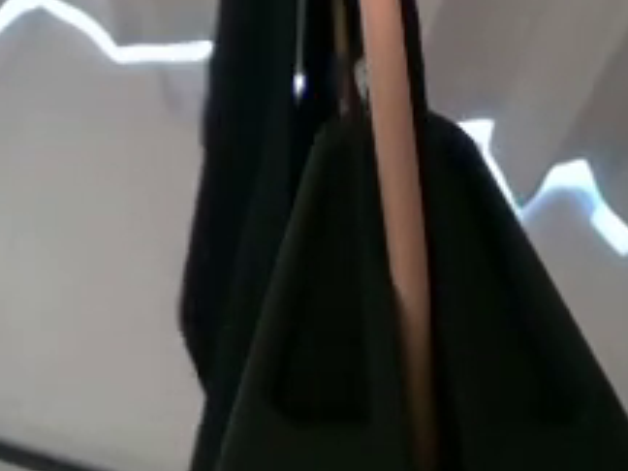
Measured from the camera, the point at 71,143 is 1.24 m away.
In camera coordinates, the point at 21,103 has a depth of 1.25 m.
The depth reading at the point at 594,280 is 1.22 m.
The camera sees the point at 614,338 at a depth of 1.20 m.
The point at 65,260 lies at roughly 1.18 m from the camera.
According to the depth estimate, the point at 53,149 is 1.23 m from the camera.
